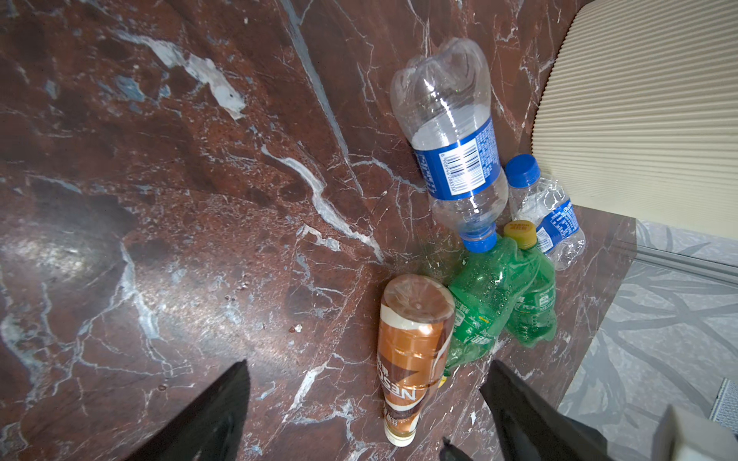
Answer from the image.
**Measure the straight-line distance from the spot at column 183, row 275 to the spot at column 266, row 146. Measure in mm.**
about 85 mm

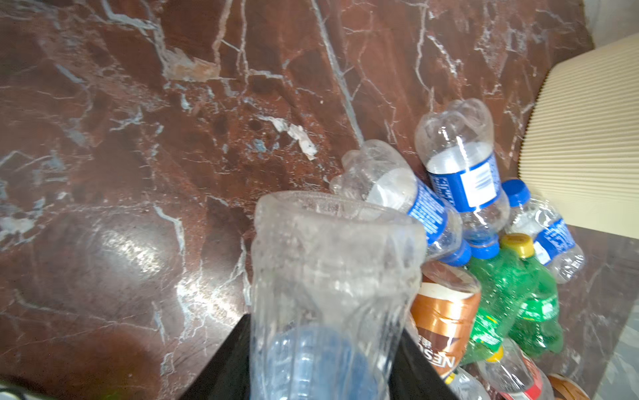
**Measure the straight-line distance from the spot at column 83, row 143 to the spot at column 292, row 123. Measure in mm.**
about 136 mm

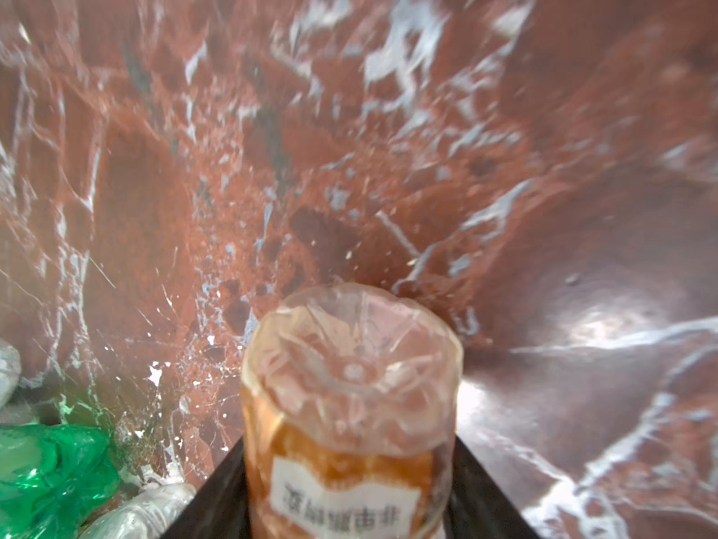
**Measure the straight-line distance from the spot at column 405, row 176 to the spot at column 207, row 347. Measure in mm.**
about 121 mm

